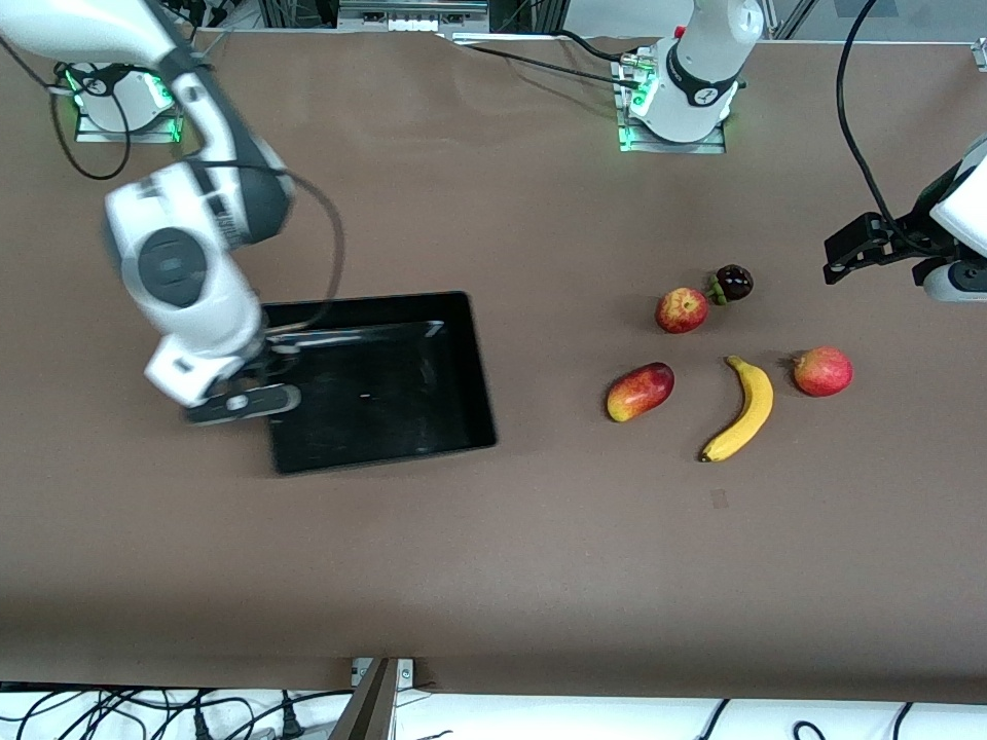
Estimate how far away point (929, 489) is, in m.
1.050
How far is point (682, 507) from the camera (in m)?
1.041
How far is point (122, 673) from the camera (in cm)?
96.2
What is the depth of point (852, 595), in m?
1.000
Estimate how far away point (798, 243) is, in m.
1.191
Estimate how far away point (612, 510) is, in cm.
103.8
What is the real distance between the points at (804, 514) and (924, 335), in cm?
40.0
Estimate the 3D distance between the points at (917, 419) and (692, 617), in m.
0.508
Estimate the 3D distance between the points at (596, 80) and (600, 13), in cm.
117.3
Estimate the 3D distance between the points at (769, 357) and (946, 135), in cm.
61.1
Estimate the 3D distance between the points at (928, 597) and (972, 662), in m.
0.097
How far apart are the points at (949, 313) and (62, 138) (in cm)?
161.1
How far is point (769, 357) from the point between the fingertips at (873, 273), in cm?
45.8
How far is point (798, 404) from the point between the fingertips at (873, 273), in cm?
46.4
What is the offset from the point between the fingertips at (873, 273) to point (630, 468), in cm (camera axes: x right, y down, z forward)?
-12.0, 25.4, 37.1
